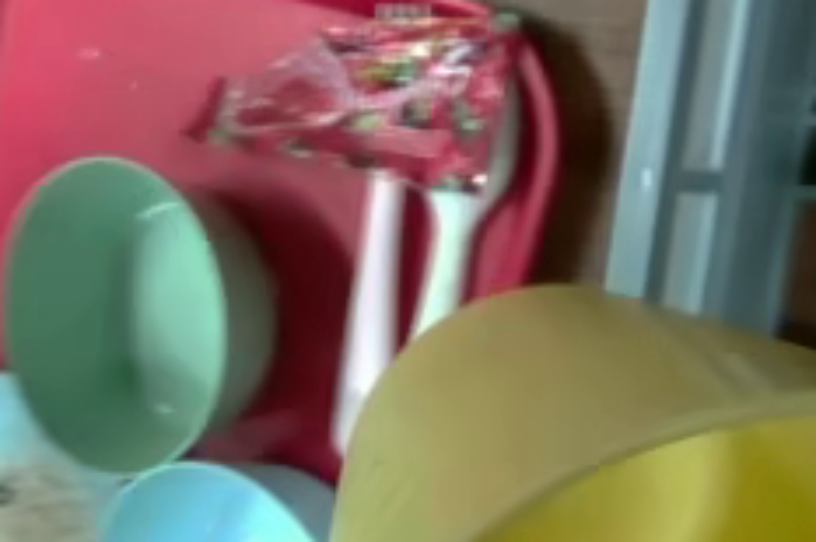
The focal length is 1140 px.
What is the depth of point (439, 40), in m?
0.361
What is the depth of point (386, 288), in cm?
38.9
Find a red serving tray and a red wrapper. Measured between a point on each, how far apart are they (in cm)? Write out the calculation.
Red serving tray: pixel (120, 12), depth: about 46.4 cm
Red wrapper: pixel (383, 99), depth: about 38.0 cm
Offset across the image: about 11.4 cm
Depth offset = 46.4 - 38.0 = 8.4 cm
Total distance = sqrt(offset across the image^2 + depth offset^2) = sqrt(11.4^2 + 8.4^2) = 14.2 cm
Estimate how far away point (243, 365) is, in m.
0.404
